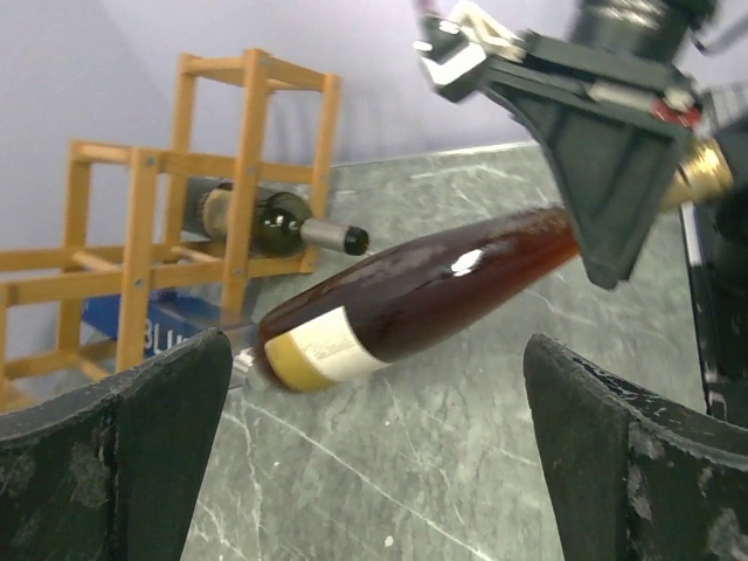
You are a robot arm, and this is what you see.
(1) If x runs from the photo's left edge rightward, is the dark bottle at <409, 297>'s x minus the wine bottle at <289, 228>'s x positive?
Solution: yes
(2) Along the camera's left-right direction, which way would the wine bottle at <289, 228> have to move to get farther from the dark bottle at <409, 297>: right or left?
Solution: left
